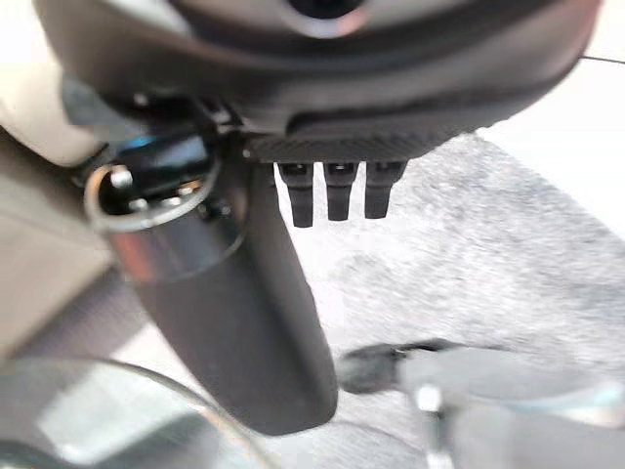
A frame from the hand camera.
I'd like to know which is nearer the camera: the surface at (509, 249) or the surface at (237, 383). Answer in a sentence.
From the camera's viewpoint, the closer of the surface at (509, 249) and the surface at (237, 383) is the surface at (237, 383).

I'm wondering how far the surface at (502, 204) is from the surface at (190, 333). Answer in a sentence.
As the crow flies, the surface at (190, 333) to the surface at (502, 204) is 20.6 inches.

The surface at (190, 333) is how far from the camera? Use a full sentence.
The distance between the camera and the surface at (190, 333) comes out to 2.7 inches.

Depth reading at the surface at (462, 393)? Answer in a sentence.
Seen from the camera, the surface at (462, 393) lies at a depth of 11.1 inches.

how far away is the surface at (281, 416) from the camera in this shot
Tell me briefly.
The depth of the surface at (281, 416) is 3.8 inches.

